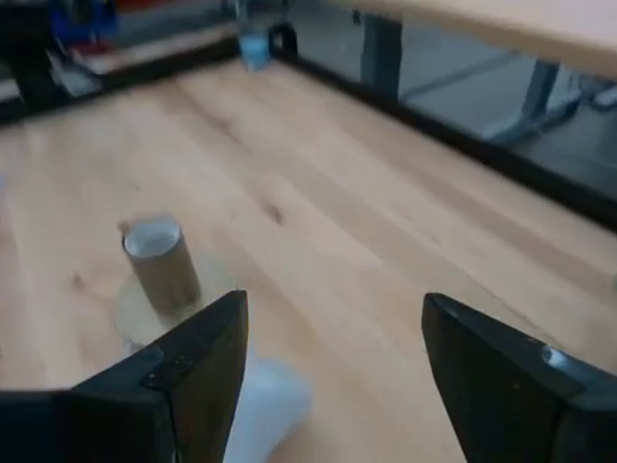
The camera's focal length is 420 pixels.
What's the distance from my viewpoint to the point at 169,67, in cm? Reply in plain English.
=> 68.1 cm from the camera.
In terms of depth, which comes first from the camera: the point at 600,27 or the point at 597,246? Reply in plain English.
=> The point at 597,246, it seems.
Please determine how far apart the point at 597,246 and the point at 600,27 are. Give it in cm. Reply in plain English.
=> Around 25.8 cm, point to point.
Where along the depth axis is the point at 255,91, counting from the camera, in cm? Reply in plain English.
=> 62.8 cm or so.
